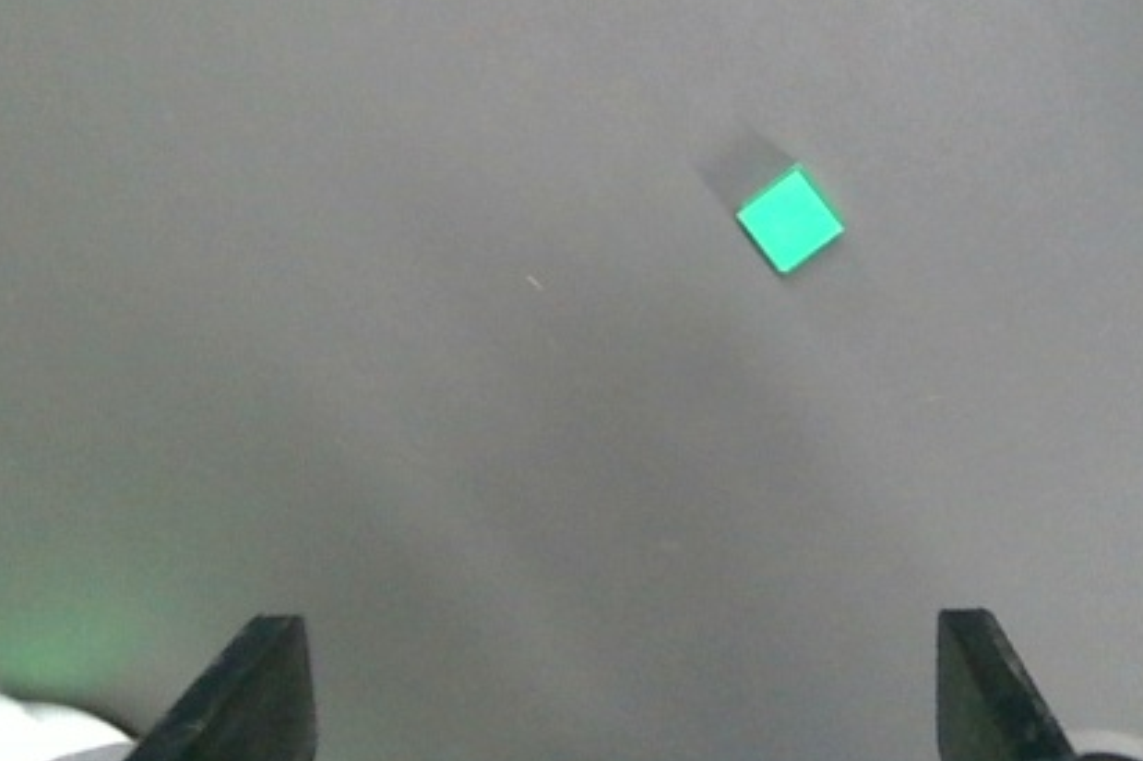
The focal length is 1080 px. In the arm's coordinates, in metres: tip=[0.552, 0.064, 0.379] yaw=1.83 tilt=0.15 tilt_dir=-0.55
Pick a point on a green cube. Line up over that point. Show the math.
Green cube: at (787, 217)
Going straight down, the gripper lands at: (755, 256)
Gap right in the picture ≈ 0.016 m
Gap up in the picture ≈ 0.021 m
Picture right, in the arm's axes = (cos(yaw), sin(yaw)) = (cos(1.83), sin(1.83)) = (-0.256, 0.967)
Picture up, in the arm's axes = (-sin(yaw), cos(yaw)) = (-0.967, -0.256)
Move = gap right · picture right + gap up · picture up = 0.016 · (-0.256, 0.967) + 0.021 · (-0.967, -0.256) = (-0.024, 0.010) m
Goal = tip + move = (0.552, 0.064) + (-0.024, 0.010) = (0.528, 0.074) m
Length of the move = √((-0.024)² + 0.010²) = 0.026 m
Lined up already (within 0.02 m)? 0.026 ≥ 0.02, so no
